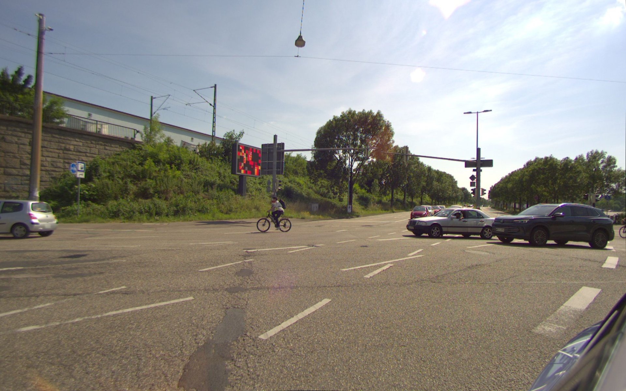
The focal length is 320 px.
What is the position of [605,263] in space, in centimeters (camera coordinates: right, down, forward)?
(724, 168, 790)

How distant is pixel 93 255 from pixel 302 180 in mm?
40393

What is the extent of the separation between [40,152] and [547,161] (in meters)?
55.6

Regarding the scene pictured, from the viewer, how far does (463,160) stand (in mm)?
26720

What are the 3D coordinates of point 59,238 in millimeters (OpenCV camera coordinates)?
(-9701, 1731, 12598)

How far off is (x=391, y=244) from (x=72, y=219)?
1897 centimetres

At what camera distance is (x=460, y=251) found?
9.31 metres

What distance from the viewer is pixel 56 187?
2229 centimetres

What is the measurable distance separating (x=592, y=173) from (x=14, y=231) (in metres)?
58.7

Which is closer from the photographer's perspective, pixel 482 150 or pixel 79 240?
pixel 79 240

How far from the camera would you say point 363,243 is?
36.5 feet

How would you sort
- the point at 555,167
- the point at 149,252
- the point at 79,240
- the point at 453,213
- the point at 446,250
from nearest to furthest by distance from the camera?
1. the point at 149,252
2. the point at 446,250
3. the point at 79,240
4. the point at 453,213
5. the point at 555,167

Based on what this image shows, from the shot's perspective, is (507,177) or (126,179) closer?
(126,179)

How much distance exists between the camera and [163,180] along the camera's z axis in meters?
24.8

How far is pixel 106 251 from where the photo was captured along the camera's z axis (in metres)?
8.83

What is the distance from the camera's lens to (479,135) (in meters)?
30.3

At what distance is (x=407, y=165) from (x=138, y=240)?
53649 mm

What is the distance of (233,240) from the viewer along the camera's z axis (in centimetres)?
1222

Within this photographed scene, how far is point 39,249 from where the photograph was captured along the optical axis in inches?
356

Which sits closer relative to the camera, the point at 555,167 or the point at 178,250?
the point at 178,250

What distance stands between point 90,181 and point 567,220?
2731cm

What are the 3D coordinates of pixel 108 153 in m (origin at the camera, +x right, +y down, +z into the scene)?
(-16.45, -3.01, 26.55)

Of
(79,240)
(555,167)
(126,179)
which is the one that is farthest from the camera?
(555,167)
